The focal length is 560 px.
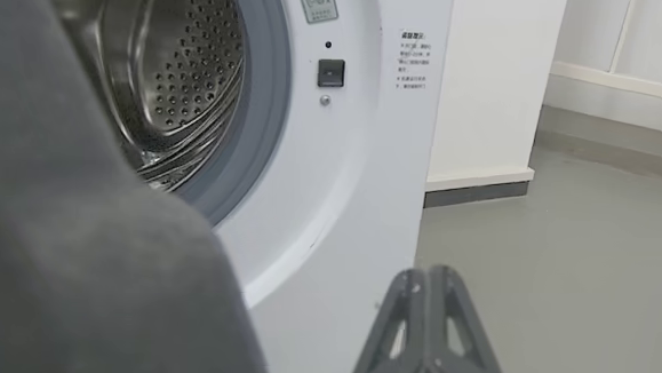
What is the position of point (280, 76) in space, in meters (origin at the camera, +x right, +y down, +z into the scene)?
(-0.037, -0.085, 0.466)

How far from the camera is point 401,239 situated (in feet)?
1.81

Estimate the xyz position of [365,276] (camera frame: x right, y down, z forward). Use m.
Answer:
(0.034, 0.089, 0.560)

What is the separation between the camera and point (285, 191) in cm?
51.2

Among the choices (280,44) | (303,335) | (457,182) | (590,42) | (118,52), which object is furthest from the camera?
(590,42)

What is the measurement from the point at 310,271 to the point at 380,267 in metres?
0.07

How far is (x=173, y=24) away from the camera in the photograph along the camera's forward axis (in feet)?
2.69

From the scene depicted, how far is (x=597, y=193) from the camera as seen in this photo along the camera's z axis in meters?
1.45

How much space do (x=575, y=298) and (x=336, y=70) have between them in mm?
770

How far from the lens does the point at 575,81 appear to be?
1.84 m

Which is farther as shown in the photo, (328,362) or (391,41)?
(328,362)

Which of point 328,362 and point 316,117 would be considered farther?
point 328,362

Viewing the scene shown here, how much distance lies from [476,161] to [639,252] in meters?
0.43

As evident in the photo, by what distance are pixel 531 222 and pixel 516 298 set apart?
321mm

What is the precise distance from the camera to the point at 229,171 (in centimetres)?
48.7

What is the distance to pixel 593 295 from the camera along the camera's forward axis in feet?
3.33

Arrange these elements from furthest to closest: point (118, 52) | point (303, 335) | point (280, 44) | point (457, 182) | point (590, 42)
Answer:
point (590, 42), point (457, 182), point (118, 52), point (303, 335), point (280, 44)

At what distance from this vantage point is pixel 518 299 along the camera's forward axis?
1004mm

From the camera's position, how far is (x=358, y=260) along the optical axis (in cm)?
54.9

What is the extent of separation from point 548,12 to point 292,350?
98.0 cm

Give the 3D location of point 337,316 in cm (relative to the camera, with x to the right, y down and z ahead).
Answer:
(0.7, 13.2, 57.1)

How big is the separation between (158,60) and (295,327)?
45.0 centimetres

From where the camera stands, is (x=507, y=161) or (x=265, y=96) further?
(x=507, y=161)
